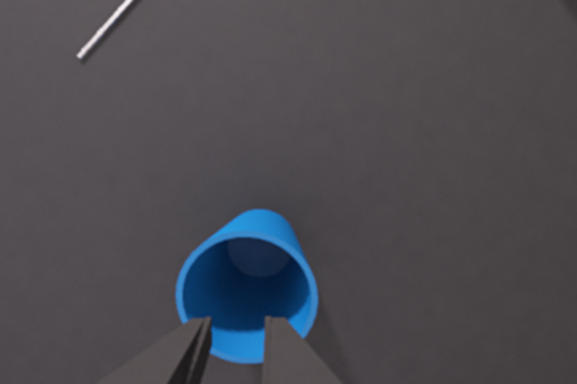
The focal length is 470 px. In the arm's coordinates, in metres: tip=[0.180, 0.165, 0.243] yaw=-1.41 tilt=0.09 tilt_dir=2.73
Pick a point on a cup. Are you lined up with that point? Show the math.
Cup: pixel (248, 284)
Going straight down, the gripper lands at: (273, 192)
Error right in the picture ≈ -0.016 m
Error up in the picture ≈ -0.056 m
Picture right, in the arm's axes = (cos(yaw), sin(yaw)) = (cos(-1.41), sin(-1.41)) = (0.160, -0.987)
Picture up, in the arm's axes = (-sin(yaw), cos(yaw)) = (0.987, 0.160)
Move = error right × picture right + error up × picture up = -0.016 × (0.160, -0.987) + (-0.056) × (0.987, 0.160) = (-0.058, 0.007) m
New position = tip + move = (0.180, 0.165) + (-0.058, 0.007) = (0.122, 0.172) m
Length of the move = √((-0.058)² + 0.007²) = 0.058 m
Lined up (within 0.02 m)? 0.058 ≥ 0.02, so no
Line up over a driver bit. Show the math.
Driver bit: pixel (116, 14)
Going straight down, the gripper lands at: (273, 192)
Error right in the picture ≈ -0.093 m
Error up in the picture ≈ 0.109 m
Picture right, in the arm's axes = (cos(yaw), sin(yaw)) = (cos(-1.41), sin(-1.41)) = (0.160, -0.987)
Picture up, in the arm's axes = (-sin(yaw), cos(yaw)) = (0.987, 0.160)
Move = error right × picture right + error up × picture up = -0.093 × (0.160, -0.987) + 0.109 × (0.987, 0.160) = (0.093, 0.109) m
New position = tip + move = (0.180, 0.165) + (0.093, 0.109) = (0.273, 0.274) m
Length of the move = √(0.093² + 0.109²) = 0.143 m
Already lined up (within 0.02 m)? 0.143 ≥ 0.02, so no
